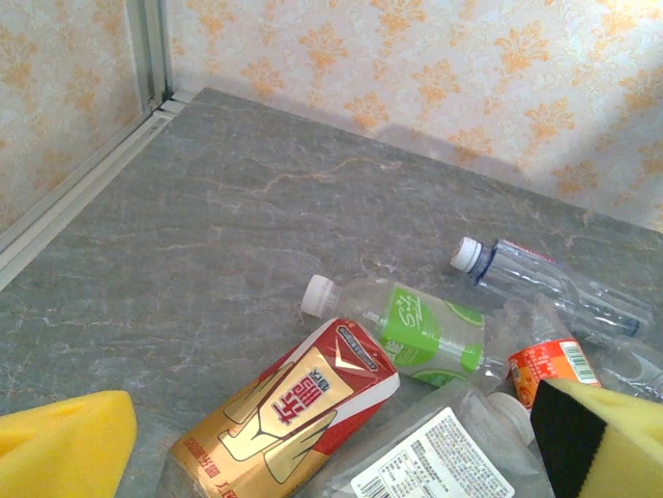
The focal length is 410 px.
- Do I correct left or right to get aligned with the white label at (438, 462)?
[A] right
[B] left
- [A] right
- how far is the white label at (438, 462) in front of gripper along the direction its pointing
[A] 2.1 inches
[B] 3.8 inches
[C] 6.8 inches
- [B] 3.8 inches
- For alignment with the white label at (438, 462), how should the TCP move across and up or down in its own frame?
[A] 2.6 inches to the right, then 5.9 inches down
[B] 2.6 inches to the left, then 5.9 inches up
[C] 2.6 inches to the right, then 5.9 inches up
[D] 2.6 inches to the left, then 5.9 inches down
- [A] 2.6 inches to the right, then 5.9 inches down
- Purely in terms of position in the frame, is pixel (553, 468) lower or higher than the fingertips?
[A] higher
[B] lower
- [B] lower
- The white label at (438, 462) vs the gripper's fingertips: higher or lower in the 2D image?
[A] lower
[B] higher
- [A] lower
